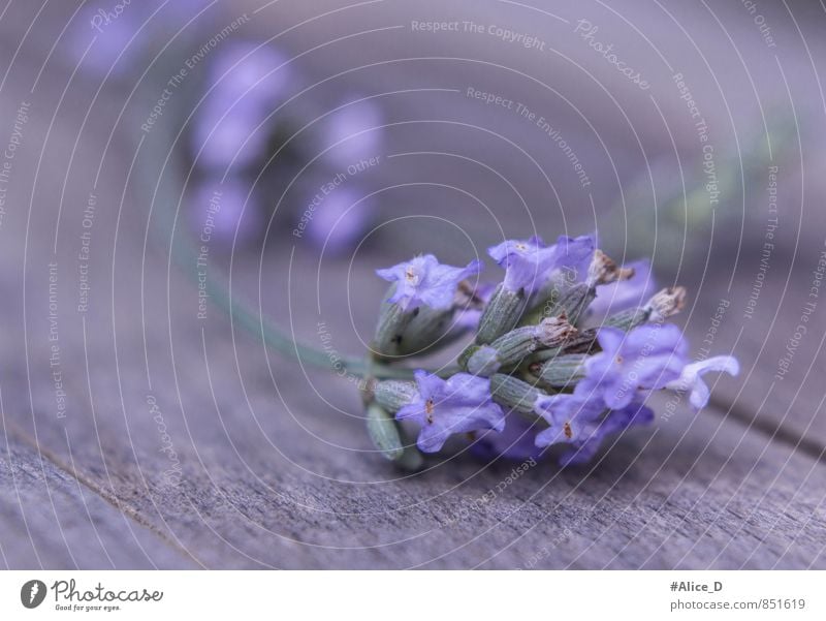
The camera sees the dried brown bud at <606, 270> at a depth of 13 centimeters.
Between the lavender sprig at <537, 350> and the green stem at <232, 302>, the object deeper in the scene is the green stem.
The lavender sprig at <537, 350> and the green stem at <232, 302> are 4 centimeters apart.
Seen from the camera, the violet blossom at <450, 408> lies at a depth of 12 centimeters.
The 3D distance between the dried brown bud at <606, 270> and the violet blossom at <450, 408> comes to 2 centimeters.
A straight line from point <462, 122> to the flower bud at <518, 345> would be 9 centimeters long.
